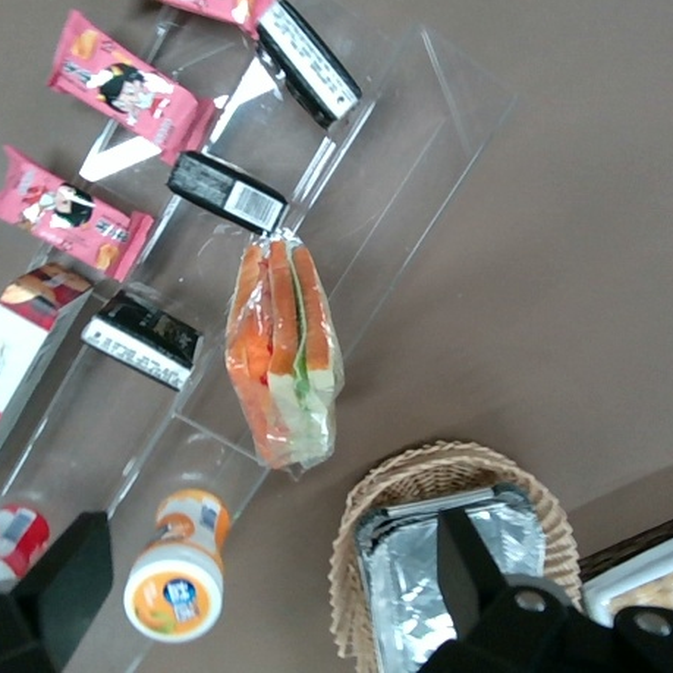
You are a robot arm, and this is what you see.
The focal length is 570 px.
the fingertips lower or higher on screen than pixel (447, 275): lower
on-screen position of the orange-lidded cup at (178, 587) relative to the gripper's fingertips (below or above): below
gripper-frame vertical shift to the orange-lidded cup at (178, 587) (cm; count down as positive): +11.7
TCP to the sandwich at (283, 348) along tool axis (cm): 12.3
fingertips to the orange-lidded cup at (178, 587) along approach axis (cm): 15.0
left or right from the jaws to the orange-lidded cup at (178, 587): left
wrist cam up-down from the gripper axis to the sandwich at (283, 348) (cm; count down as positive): -2.5
